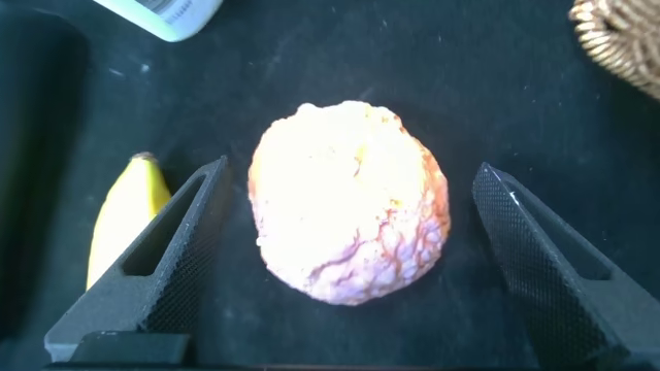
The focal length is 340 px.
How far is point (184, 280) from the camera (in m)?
0.084
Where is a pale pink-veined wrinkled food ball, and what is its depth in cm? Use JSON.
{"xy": [351, 215], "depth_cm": 9.6}
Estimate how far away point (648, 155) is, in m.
0.134
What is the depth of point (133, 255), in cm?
8.1
